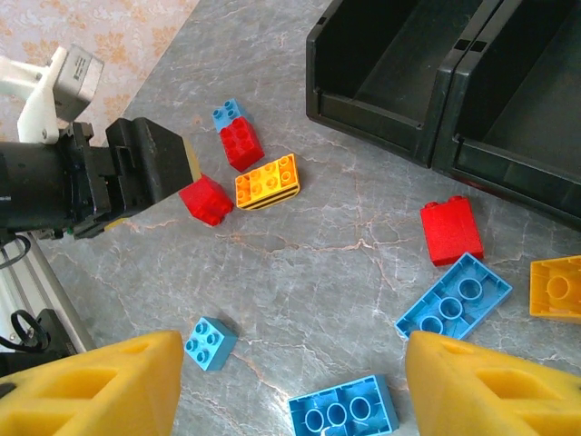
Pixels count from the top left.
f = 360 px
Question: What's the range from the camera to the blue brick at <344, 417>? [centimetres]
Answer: 22.2

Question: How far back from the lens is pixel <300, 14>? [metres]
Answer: 0.413

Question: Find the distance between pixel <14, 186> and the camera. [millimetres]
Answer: 200

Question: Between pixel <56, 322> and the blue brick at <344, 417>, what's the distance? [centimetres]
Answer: 36.8

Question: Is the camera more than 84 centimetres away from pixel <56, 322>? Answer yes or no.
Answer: No

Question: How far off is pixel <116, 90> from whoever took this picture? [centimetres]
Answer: 59.1

